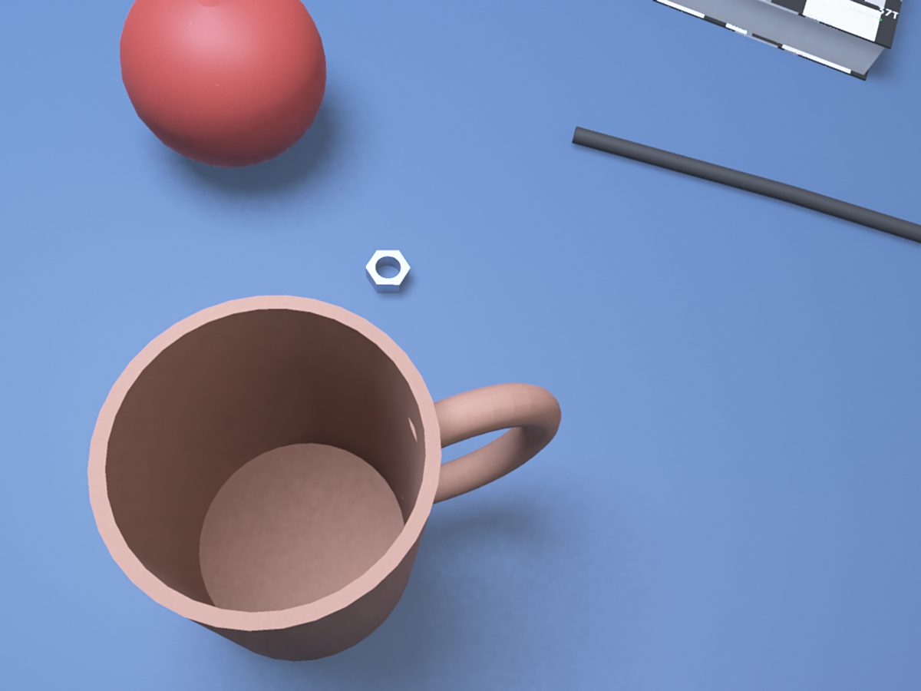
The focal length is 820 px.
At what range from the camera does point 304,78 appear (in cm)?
25.9

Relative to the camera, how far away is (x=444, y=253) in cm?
28.8

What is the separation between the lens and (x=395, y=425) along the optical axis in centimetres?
19.5

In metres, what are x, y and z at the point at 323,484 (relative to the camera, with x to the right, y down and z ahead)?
(-0.041, 0.042, 0.247)

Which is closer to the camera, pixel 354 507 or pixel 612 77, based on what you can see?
pixel 354 507

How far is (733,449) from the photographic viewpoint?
0.269 m

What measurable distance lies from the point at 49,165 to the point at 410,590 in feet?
0.627

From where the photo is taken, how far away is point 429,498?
0.507 feet

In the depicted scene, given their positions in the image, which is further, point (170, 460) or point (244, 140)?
point (244, 140)

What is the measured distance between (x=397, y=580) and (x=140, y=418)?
0.062 metres

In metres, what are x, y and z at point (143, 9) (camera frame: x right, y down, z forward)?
(-0.096, -0.101, 0.248)

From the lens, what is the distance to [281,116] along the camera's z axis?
0.259 meters

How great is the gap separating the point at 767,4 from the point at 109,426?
30.1 centimetres

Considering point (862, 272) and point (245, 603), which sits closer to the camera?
point (245, 603)

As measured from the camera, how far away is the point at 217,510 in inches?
9.46

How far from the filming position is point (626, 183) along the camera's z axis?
308 mm

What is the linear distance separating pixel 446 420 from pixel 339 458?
0.085 m

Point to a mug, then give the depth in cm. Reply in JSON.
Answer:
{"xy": [288, 470], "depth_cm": 24.7}
